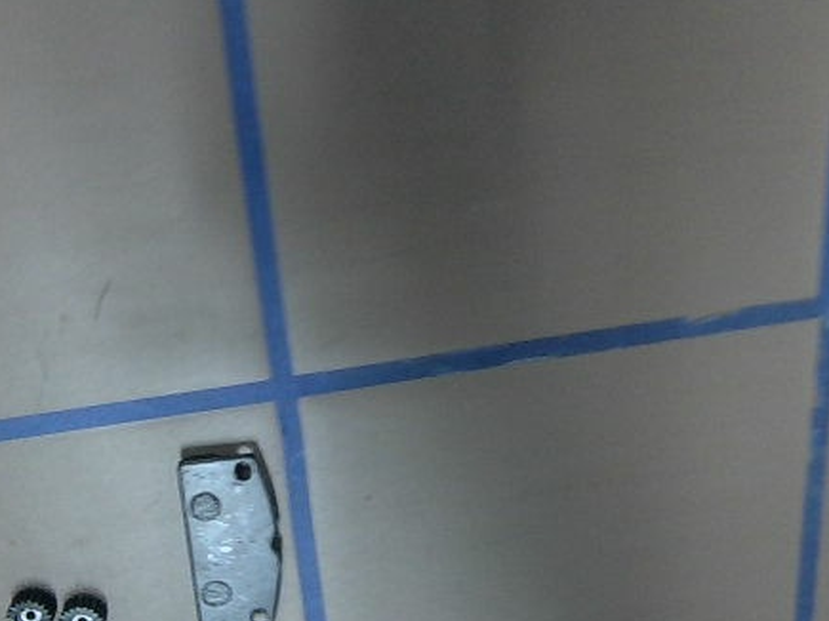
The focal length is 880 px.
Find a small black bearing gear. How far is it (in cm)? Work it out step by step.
Position in the image: (31, 608)
Opposite edges: (6, 612), (54, 612)
Apparent span = 54 − 6 = 48 px
Real span ≈ 2.2 cm
Depth = focal length × real span ÷ apparent span = 880 × 2.2 ÷ 48 = 40.3 cm
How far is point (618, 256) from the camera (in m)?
0.374
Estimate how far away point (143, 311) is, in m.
0.370
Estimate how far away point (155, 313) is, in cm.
37.1
